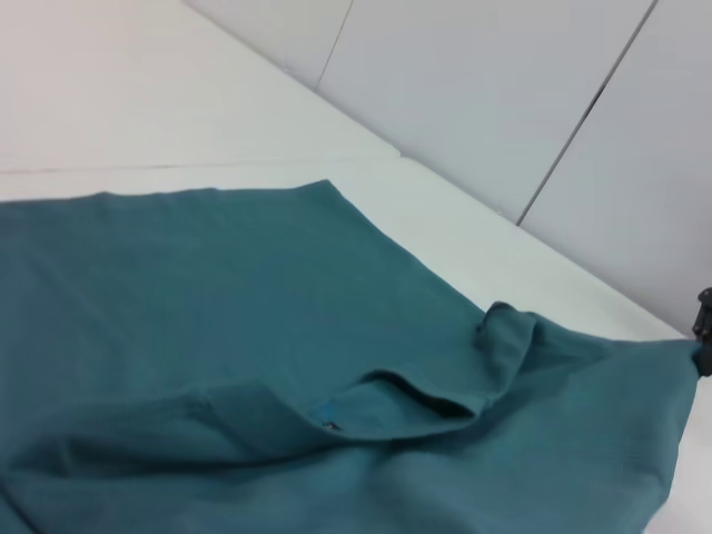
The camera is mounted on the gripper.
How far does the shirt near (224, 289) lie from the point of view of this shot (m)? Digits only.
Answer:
0.476
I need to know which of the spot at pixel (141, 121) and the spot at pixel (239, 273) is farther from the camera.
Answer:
spot at pixel (141, 121)
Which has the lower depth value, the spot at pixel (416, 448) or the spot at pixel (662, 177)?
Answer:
spot at pixel (416, 448)
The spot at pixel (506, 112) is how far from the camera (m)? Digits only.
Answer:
0.936
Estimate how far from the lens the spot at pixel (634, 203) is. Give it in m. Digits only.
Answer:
0.870
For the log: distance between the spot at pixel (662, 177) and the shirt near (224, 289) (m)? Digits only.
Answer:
0.617
